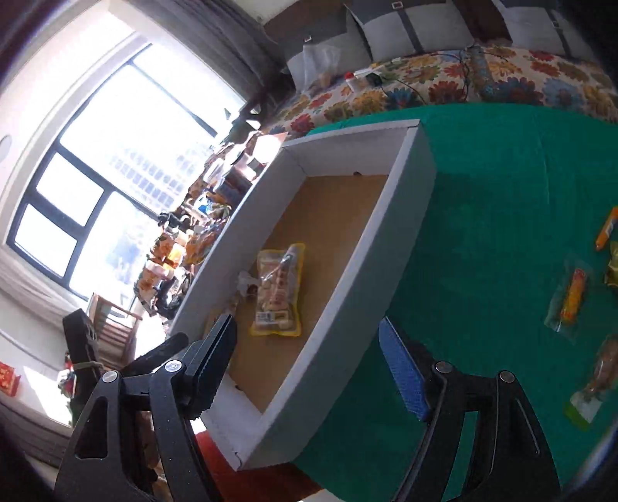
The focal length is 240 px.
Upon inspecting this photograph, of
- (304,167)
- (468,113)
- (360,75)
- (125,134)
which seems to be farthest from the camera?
(125,134)

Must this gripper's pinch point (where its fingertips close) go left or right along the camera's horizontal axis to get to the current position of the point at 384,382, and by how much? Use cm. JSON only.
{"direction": "right", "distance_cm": 9.0}

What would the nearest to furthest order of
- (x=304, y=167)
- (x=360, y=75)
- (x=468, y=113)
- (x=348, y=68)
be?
1. (x=468, y=113)
2. (x=304, y=167)
3. (x=360, y=75)
4. (x=348, y=68)

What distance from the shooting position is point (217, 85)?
4.660 feet

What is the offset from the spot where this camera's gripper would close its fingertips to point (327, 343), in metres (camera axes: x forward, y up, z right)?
(0.074, -0.041, 0.018)

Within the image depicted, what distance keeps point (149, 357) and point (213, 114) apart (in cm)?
339.6

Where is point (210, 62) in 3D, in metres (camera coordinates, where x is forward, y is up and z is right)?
(1.191, 1.399, -0.687)

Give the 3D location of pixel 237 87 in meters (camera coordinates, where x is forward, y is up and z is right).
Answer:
(1.380, 1.240, -0.501)

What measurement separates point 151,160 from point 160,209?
26.35 inches

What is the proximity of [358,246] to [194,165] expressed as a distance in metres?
3.27

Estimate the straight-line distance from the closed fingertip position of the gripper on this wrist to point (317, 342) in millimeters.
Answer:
79

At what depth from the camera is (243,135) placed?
1.40m

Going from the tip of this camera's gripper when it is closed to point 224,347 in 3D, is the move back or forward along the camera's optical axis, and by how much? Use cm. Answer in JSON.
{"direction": "back", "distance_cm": 3.5}

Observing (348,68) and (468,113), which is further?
(348,68)

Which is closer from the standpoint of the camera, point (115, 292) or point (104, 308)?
point (104, 308)

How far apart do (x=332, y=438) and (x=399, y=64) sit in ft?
4.26

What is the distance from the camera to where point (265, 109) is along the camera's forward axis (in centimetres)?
139.8

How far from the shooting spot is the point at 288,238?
1.548ft

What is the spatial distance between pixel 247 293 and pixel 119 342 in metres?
2.47

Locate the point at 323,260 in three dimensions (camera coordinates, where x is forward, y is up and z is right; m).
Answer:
(0.396, -0.006, 0.029)

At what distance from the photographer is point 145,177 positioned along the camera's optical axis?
95.60 inches

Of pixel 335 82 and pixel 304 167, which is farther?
pixel 335 82

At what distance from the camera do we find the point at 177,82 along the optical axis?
82.44 inches

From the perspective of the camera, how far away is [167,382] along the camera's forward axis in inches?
2.45

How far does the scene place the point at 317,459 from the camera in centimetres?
22.2

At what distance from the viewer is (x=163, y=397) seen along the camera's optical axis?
55mm

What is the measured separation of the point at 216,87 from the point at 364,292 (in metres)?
1.97
